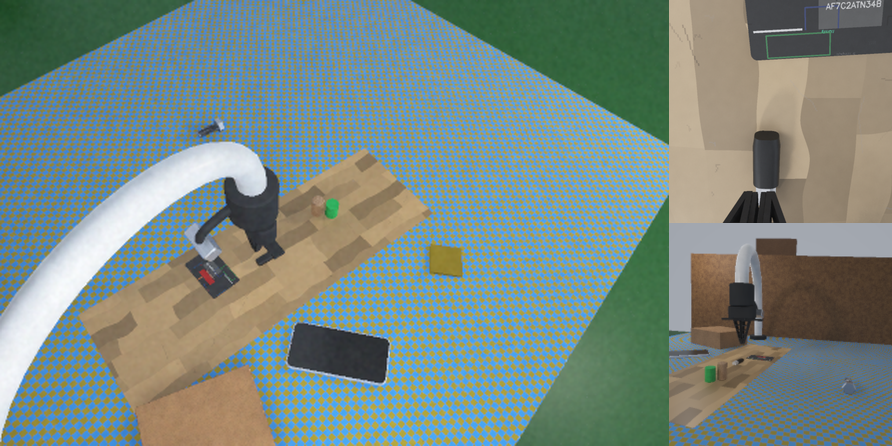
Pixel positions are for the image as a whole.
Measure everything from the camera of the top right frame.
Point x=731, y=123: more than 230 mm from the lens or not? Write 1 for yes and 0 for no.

0

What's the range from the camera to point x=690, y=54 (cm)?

13.6 cm

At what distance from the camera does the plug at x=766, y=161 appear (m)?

0.149 m

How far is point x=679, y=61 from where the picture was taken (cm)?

13.8 cm

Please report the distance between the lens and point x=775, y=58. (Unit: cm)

13.6 cm

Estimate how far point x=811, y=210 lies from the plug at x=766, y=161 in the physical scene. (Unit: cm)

5.7 cm

